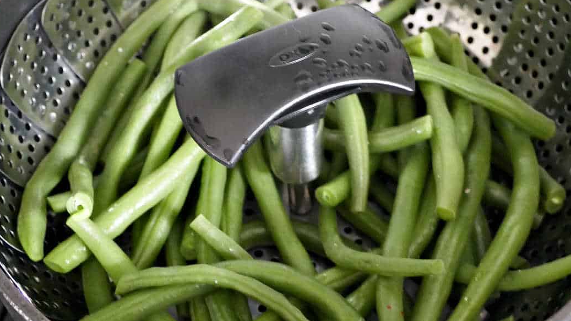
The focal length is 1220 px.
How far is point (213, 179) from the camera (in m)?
0.458
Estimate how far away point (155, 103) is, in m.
0.470
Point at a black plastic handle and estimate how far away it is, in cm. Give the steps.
Location: (286, 76)
Edge pixels: (180, 113), (397, 38)
Size in the image = √((397 − 180)² + (113 − 38)²) = 230 px
True size ≈ 7.4 cm
Distance from the camera = focal length × true size / size in the image = 1220 × 7.4 / 230 = 39.3 cm
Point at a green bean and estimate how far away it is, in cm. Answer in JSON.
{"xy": [448, 254], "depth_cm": 44.4}
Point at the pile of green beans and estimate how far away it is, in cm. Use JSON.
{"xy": [362, 186], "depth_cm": 45.6}
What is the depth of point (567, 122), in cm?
47.6
